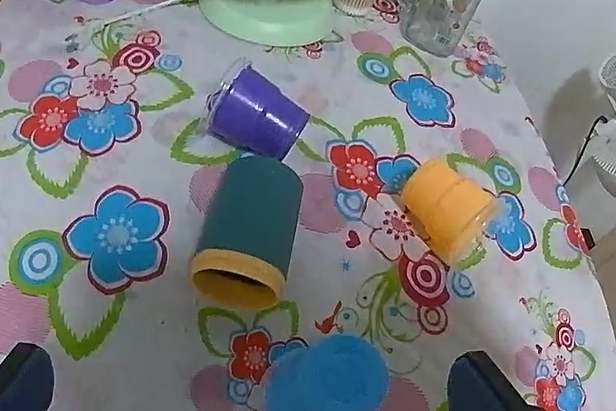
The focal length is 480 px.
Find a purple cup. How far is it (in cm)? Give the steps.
Location: (252, 115)
Opposite edges: (219, 90), (293, 146)
Size in pixels = sqrt((293 - 219)^2 + (146 - 90)^2) = 93 px
Physical size ≈ 7.9 cm
Depth = focal length * physical size / size in pixels = 480 * 7.9 / 93 = 40.8 cm
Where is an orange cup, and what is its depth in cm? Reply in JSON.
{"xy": [446, 203], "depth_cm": 37.5}
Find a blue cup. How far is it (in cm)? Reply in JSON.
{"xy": [321, 392], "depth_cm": 25.2}
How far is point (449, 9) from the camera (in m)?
0.526
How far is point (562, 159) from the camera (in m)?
1.002
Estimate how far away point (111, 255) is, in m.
0.365
